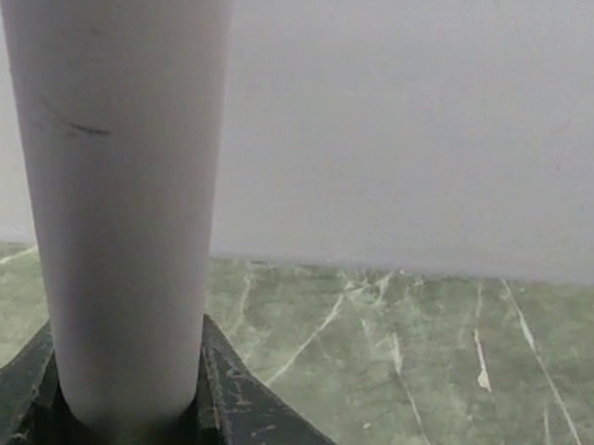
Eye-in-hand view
### Tell me the distance from the viewpoint to the spot at pixel (478, 72). Give it in cm. A rough figure will do. Tell me briefly.
47 centimeters.

### I need to know: is the spot at pixel (262, 138) nearer the camera than the spot at pixel (70, 251) is? Reply YES or NO.
NO.

### Check whether the spot at pixel (306, 164) lies at a greater depth than the spot at pixel (53, 379). Reply YES or NO.
YES.

### How far away from the viewer does the spot at pixel (489, 340) sit? Give it in cm. A rough figure will do. Tell me briefly.
55 centimeters, roughly.

### How far away from the viewer does the spot at pixel (415, 173) sit? Give it in cm. A rough figure will do. Tell me briefly.
That's 52 centimeters.

